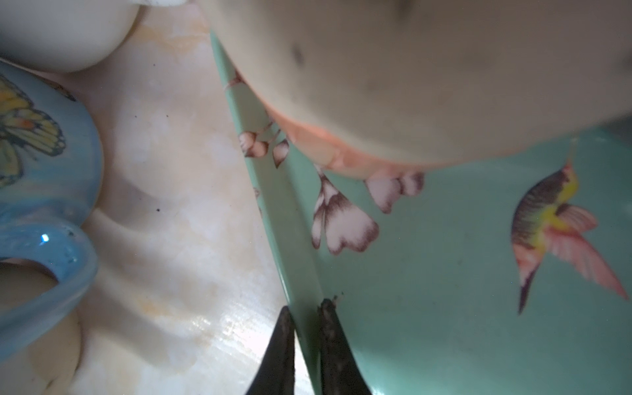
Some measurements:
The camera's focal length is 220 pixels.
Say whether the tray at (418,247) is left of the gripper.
Nope.
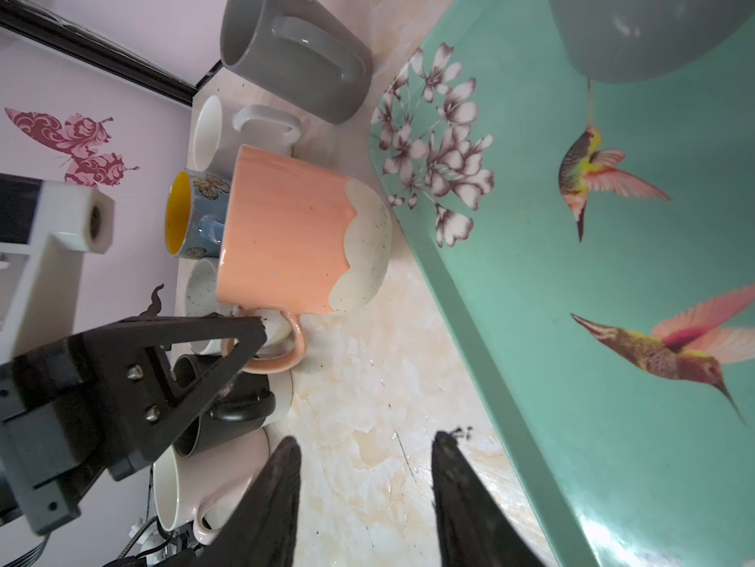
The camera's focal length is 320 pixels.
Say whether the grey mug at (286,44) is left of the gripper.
Yep.
